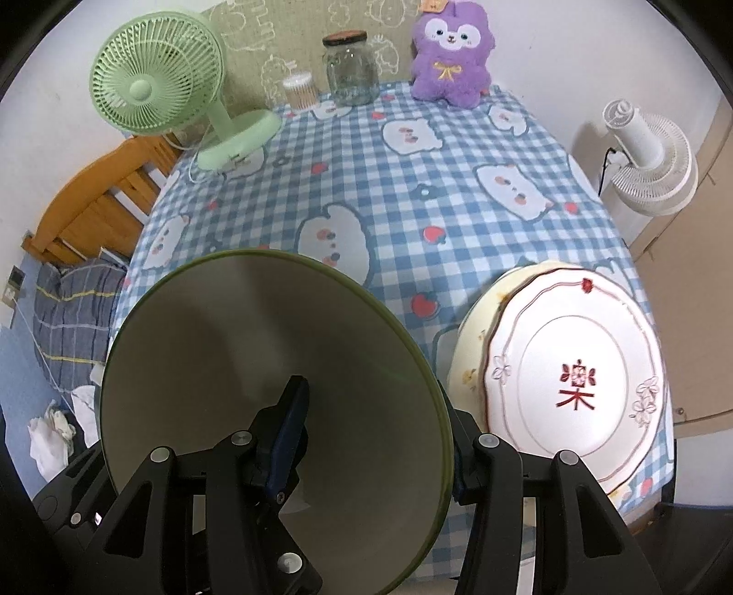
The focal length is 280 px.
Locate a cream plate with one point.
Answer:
(472, 339)

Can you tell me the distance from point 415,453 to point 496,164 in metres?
0.361

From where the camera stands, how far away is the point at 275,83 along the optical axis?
15.58 inches

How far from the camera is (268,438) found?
7.7 centimetres

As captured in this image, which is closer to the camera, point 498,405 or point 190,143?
point 498,405

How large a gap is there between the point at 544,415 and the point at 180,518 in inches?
8.60

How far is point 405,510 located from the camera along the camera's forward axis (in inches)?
3.04

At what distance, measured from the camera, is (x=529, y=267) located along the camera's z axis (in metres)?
0.198

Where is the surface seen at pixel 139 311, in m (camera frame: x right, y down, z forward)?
(-0.085, -0.001, 0.082)

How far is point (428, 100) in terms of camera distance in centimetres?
37.7

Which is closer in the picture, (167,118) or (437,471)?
(437,471)

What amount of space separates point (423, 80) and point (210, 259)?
47.6cm

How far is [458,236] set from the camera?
0.867 feet

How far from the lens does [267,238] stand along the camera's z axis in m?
0.298

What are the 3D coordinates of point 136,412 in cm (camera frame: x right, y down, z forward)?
(-9.8, 4.2, 8.6)

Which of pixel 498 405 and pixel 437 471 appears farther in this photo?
pixel 498 405

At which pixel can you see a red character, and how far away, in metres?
[576, 370], 0.174 metres

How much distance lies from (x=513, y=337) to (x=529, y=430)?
70 millimetres

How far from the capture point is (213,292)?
0.095 meters
